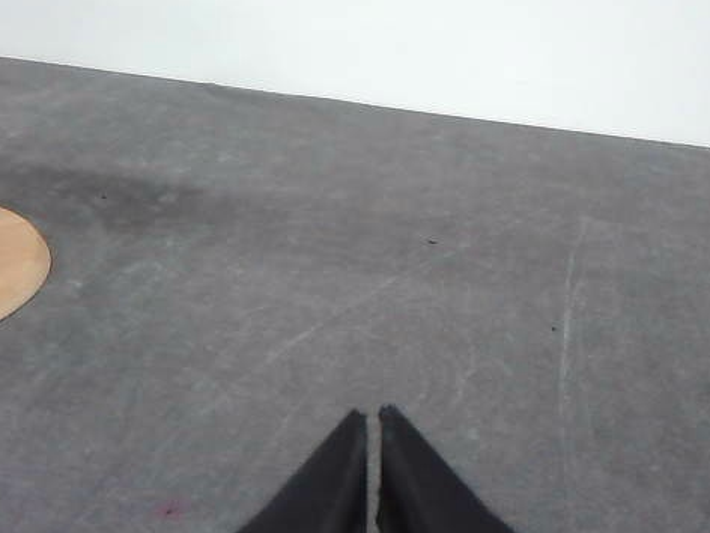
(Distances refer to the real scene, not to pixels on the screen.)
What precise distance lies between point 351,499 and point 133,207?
0.407m

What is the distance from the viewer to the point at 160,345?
33.8 centimetres

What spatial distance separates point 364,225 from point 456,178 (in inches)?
4.94

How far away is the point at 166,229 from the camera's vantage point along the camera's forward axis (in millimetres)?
441

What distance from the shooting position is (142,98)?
0.658 meters

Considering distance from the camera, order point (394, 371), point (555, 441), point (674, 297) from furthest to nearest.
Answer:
point (674, 297) > point (394, 371) > point (555, 441)

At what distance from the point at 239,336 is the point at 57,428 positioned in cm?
9.6

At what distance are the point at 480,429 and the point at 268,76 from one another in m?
0.507

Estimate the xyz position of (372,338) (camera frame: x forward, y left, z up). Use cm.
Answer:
(35.9, -0.9, -3.8)

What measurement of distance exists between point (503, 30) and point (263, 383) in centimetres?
48.0

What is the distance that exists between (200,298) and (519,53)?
44.5 cm

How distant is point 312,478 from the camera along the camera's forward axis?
9.7cm

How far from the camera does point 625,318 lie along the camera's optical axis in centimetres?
40.0

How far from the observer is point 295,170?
1.780 feet

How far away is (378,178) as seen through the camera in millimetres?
547

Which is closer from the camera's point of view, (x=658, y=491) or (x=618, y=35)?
(x=658, y=491)

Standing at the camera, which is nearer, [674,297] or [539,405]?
[539,405]

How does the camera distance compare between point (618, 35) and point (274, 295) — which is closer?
point (274, 295)

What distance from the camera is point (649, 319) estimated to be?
1.313 feet

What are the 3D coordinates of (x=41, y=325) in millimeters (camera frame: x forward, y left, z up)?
(343, 155, -29)

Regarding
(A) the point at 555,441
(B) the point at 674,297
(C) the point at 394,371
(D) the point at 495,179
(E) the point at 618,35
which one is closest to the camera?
(A) the point at 555,441

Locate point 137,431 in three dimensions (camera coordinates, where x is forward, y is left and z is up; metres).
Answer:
(0.288, 0.091, -0.069)

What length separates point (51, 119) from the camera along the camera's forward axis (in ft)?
1.927
